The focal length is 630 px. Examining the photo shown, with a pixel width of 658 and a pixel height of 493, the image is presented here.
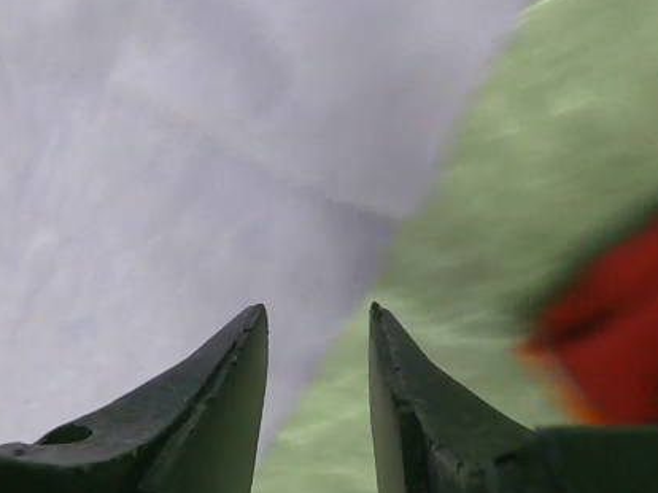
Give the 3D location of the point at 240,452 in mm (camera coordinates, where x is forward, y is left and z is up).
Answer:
(116, 16, -38)

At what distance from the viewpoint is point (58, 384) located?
0.210m

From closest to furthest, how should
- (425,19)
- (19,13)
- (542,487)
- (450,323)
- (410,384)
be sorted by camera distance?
(542,487) → (410,384) → (19,13) → (425,19) → (450,323)

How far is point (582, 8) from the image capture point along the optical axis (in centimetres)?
19.2

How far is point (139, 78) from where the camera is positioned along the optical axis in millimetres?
172

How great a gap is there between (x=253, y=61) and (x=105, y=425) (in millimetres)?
123

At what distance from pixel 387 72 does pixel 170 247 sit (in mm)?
86

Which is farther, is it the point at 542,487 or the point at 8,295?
the point at 8,295

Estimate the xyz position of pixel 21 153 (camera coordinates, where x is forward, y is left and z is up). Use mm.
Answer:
(173, 85, 26)

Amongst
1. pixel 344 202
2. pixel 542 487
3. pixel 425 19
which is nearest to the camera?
pixel 542 487

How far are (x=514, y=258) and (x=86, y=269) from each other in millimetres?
148

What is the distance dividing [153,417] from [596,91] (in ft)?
0.600

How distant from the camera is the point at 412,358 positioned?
0.355 feet

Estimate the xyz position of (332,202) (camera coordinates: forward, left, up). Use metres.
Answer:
(0.203, -0.001, 0.014)

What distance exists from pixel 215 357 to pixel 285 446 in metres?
0.149

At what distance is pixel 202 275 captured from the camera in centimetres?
20.4

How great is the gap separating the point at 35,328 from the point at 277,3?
12.5 centimetres

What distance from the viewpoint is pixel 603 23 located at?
0.196 meters

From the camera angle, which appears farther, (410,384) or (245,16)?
(245,16)

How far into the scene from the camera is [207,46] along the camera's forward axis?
17.2cm

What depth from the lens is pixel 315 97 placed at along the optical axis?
0.609 feet

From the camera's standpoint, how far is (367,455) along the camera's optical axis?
26.0cm
